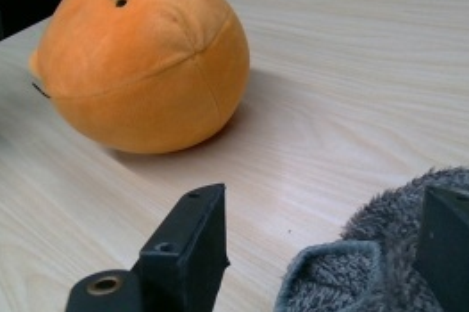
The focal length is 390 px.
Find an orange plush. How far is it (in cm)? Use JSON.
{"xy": [139, 61], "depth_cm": 20.8}
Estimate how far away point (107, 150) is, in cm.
28.9
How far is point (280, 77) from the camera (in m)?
0.312
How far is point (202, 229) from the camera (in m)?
0.081
